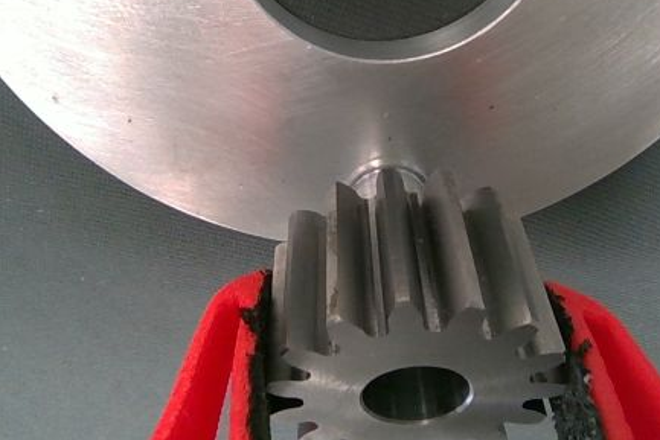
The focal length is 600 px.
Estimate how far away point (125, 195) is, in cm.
11.7
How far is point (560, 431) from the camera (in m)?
0.08
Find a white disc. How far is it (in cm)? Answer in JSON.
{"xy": [83, 75], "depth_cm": 9.4}
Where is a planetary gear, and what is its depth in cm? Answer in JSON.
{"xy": [415, 355], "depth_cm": 7.5}
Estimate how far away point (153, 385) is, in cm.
15.6
